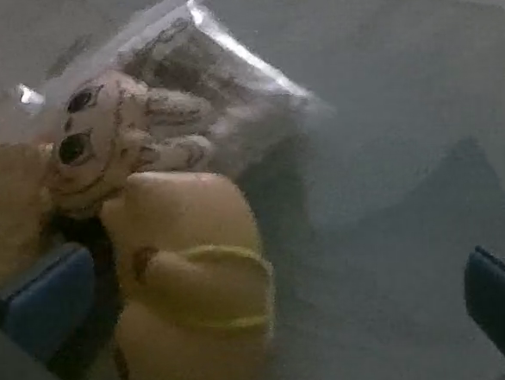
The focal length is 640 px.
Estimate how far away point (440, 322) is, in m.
0.194
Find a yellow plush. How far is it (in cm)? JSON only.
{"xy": [192, 337], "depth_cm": 16.3}
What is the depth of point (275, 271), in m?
0.211
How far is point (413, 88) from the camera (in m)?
0.241
